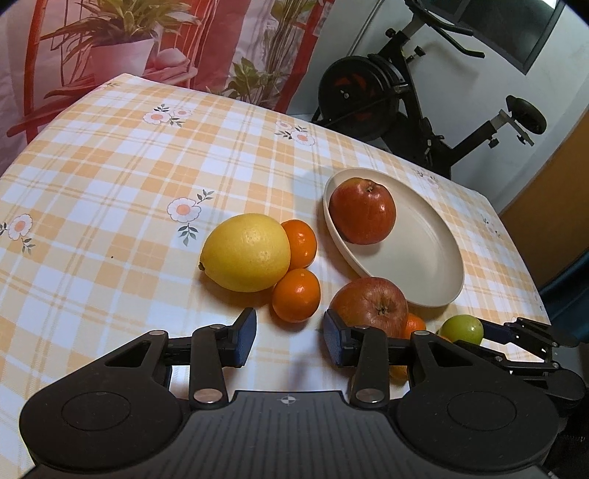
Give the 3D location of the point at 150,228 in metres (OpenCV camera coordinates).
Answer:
(-0.117, -0.017, 0.213)

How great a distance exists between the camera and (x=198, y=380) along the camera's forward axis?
6.8 centimetres

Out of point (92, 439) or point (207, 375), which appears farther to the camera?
point (207, 375)

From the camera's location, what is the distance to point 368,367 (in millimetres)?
74

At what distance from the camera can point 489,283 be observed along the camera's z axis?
342mm

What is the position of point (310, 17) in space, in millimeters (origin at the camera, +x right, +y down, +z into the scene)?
(72, -758, 657)

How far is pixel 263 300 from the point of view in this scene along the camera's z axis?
0.211m

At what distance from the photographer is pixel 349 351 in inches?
4.02

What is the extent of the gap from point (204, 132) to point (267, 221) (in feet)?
0.665

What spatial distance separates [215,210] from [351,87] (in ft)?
4.283

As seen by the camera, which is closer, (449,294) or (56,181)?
(56,181)

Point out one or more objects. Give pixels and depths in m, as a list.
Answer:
- lemon [245,252]: 0.175 m
- tangerine [296,295]: 0.190 m
- exercise bike [405,111]: 1.130 m
- darker apple [370,306]: 0.173 m
- plate [423,251]: 0.317 m
- orange checked cloth [110,177]: 0.228 m

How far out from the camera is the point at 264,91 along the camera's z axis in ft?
2.621

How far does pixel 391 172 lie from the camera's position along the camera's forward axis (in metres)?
0.425

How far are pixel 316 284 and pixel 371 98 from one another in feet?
4.219

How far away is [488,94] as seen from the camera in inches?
37.15

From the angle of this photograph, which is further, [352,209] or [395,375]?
[352,209]

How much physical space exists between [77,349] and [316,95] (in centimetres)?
170.2
